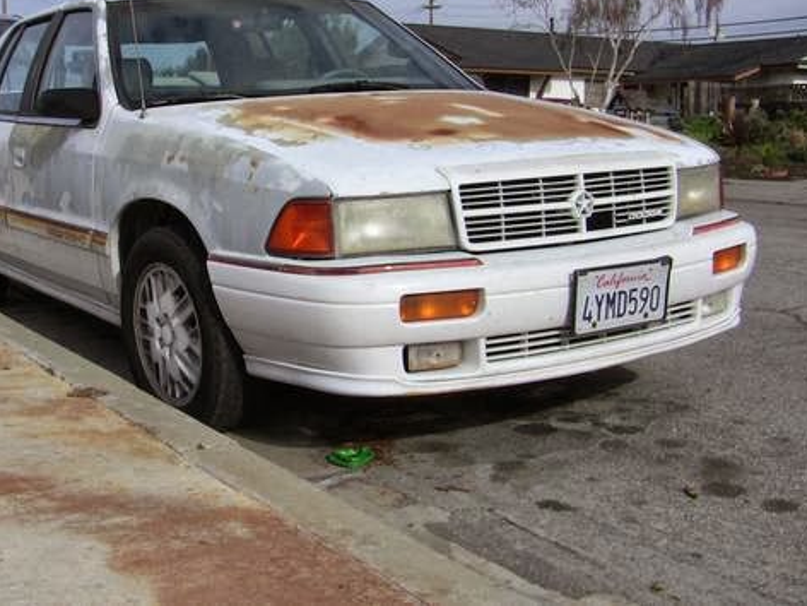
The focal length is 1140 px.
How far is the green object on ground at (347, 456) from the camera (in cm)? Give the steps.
Endpoints: (326, 457), (375, 456)
True size ≈ 16.0 cm
Apparent size = √((375 − 326)² + (457 − 456)²) = 49 px
Distance = focal length × true size / apparent size = 1140 × 16.0 / 49 = 372.2 cm
